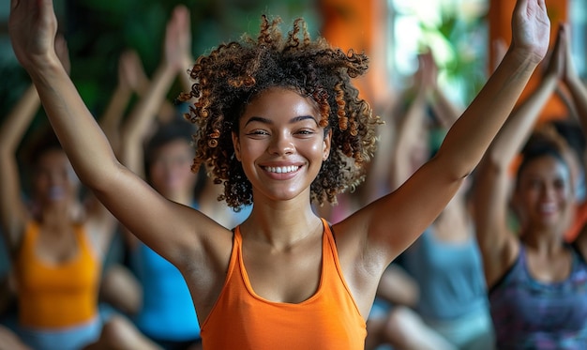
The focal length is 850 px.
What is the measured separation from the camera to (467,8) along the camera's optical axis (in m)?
7.52

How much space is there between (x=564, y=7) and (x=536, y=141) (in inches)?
79.3

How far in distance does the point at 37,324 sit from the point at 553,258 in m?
1.97

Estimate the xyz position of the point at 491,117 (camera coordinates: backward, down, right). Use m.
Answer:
(-1.60, -0.11, 0.37)

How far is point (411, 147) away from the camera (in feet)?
12.0

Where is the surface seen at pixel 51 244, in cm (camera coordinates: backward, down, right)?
(-333, 27, -95)

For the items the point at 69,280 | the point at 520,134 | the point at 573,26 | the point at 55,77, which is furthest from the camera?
the point at 573,26

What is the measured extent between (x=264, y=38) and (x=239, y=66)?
92mm

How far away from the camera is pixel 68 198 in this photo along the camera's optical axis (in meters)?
3.39

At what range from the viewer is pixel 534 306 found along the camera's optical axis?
8.39 ft

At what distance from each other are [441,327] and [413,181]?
2070mm

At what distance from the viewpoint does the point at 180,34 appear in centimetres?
311

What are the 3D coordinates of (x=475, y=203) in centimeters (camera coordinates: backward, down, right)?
(-262, 9, 56)

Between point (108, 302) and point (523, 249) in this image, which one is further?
point (108, 302)

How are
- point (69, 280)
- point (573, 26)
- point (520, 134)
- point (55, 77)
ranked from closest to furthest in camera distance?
point (55, 77), point (520, 134), point (69, 280), point (573, 26)

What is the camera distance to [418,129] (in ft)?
12.2

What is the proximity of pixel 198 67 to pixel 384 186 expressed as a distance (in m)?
2.17

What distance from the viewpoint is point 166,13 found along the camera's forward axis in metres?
6.75

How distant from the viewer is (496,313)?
8.60ft

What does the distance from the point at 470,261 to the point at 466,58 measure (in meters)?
3.25

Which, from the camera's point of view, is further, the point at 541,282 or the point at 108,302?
the point at 108,302

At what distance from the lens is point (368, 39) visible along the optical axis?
24.8 ft

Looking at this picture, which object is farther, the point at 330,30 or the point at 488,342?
the point at 330,30
